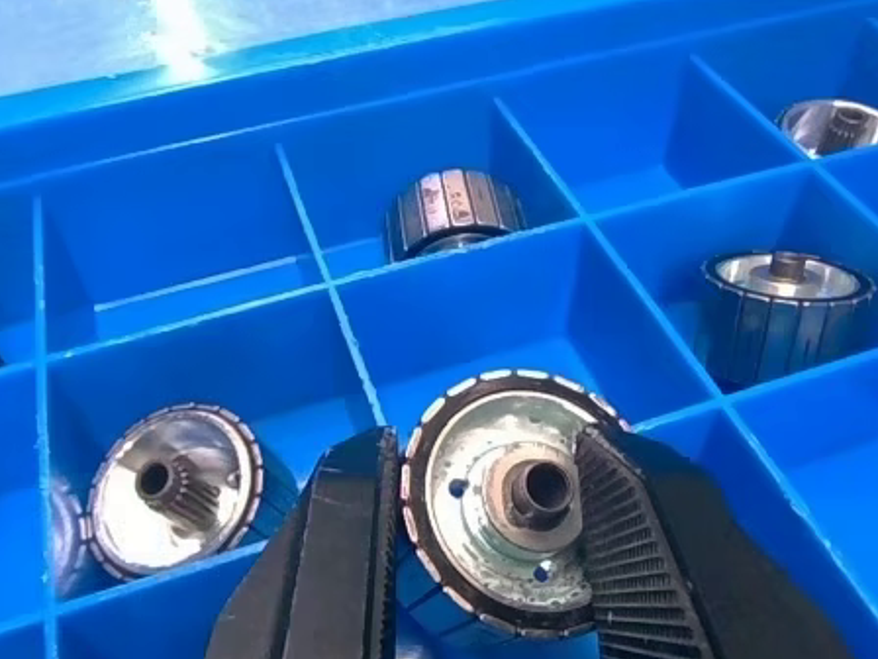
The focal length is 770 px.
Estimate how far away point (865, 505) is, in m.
0.157
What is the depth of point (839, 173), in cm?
17.1
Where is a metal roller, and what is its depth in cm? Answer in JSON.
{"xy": [488, 481], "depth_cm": 10.4}
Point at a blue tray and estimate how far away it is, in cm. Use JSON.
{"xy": [871, 461], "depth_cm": 16.3}
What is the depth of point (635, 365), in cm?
15.5
